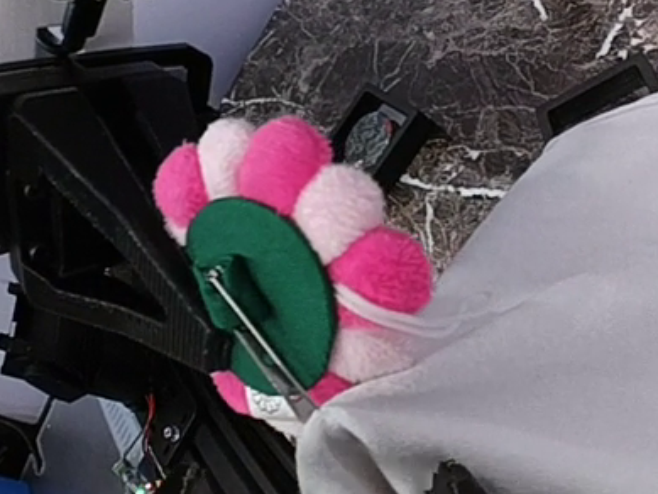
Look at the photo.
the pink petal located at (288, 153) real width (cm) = 1.7
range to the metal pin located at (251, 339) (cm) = 11.1
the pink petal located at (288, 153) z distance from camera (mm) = 104
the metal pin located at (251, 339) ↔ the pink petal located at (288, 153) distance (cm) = 3.7
